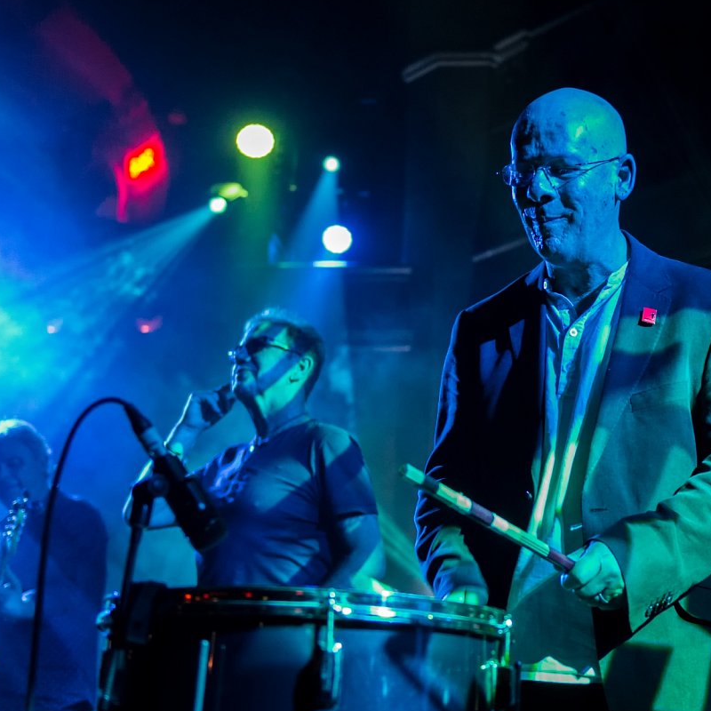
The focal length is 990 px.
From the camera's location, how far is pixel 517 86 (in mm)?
8184

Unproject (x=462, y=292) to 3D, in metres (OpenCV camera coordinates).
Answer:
(0.87, -0.51, 8.03)

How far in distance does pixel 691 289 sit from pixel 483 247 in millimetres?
5740

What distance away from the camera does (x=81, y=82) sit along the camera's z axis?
7.77 m

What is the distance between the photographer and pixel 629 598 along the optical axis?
189 centimetres

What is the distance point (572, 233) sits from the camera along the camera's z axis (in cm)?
236

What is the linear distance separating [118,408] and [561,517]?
19.5ft

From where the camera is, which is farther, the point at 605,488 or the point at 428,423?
the point at 428,423

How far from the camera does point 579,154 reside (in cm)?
236

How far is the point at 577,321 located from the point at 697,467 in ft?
1.56

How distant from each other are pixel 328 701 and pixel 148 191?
6.95 metres

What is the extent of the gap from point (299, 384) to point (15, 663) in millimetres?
2026

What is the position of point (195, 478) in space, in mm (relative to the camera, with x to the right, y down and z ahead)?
(-353, 272, 2204)

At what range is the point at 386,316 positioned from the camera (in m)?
7.76

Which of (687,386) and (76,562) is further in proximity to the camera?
(76,562)

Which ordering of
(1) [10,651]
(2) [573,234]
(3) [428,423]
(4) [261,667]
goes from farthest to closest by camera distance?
(3) [428,423] → (1) [10,651] → (2) [573,234] → (4) [261,667]

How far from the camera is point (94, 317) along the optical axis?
25.6 ft

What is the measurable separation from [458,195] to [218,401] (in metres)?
4.58

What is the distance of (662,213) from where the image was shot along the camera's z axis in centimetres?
647

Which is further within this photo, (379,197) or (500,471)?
(379,197)

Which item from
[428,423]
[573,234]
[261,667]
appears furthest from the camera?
[428,423]

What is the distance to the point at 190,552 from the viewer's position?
7.20 meters

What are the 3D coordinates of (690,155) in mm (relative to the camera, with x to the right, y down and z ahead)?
(2165, -1292, 6396)
